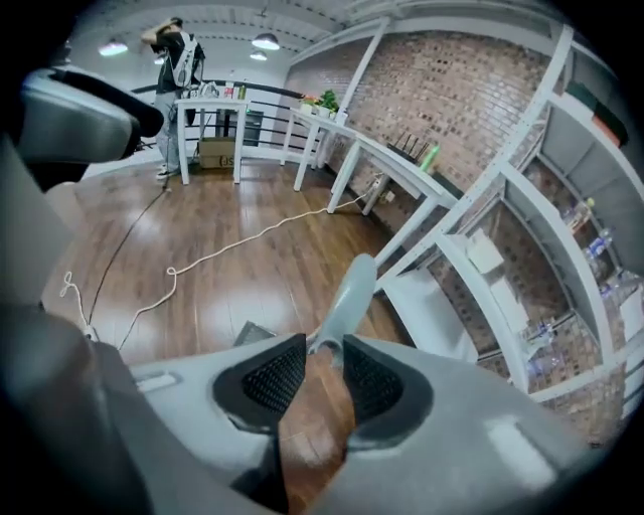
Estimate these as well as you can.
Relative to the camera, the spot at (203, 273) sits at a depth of 0.693 m.
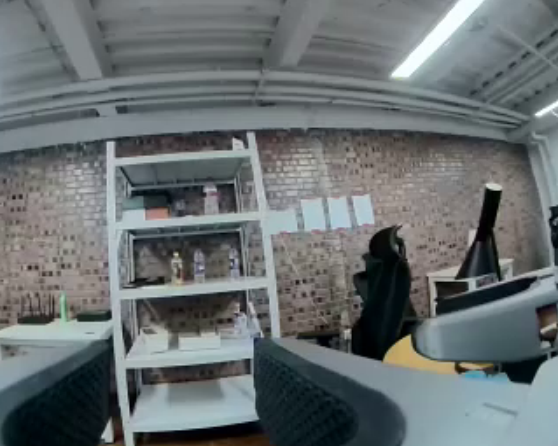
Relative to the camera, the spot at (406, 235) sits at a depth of 2.861 m.
